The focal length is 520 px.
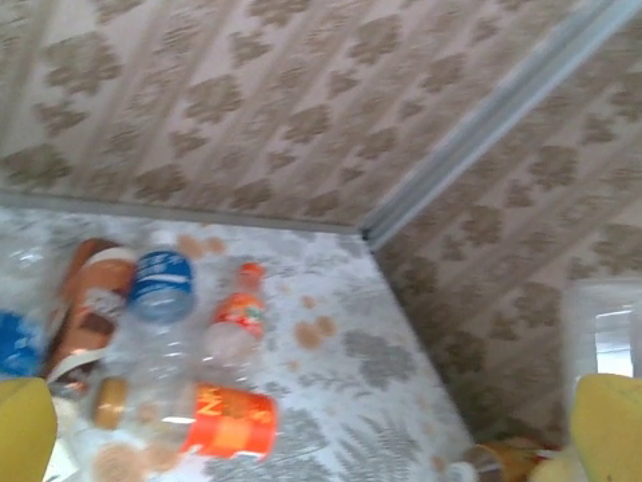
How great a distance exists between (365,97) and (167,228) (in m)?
0.29

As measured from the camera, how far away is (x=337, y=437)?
0.58 metres

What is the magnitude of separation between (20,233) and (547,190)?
26.12 inches

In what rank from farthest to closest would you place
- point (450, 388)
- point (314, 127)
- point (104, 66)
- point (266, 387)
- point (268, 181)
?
point (450, 388), point (268, 181), point (314, 127), point (266, 387), point (104, 66)

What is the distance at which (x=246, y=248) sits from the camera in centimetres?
68.7

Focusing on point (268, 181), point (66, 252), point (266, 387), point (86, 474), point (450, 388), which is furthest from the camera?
point (450, 388)

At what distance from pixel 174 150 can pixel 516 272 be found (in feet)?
1.68

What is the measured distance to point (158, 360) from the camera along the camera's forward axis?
475 mm

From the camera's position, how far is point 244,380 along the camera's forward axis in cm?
50.9

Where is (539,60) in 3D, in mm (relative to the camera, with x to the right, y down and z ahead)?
(308, -254, 728)

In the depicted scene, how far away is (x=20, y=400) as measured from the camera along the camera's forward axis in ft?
0.28

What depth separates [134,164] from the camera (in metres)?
0.58

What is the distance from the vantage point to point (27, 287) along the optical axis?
461 mm

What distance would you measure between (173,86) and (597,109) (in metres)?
0.55

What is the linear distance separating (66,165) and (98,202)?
67mm

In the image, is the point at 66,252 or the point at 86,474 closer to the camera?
the point at 86,474

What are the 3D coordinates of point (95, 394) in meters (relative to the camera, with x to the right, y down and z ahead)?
(-0.190, 0.129, 0.439)

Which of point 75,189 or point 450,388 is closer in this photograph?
point 75,189

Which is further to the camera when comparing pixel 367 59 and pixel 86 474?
pixel 367 59

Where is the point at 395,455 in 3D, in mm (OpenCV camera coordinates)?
(86, 249, 622)

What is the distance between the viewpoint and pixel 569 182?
2.368 ft

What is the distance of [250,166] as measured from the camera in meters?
0.67

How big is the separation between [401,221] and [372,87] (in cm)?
31.8
